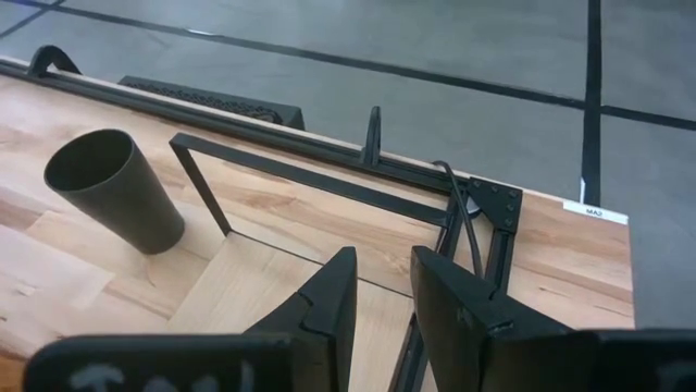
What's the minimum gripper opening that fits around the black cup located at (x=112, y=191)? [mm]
75

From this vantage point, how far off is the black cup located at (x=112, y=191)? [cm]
30.6

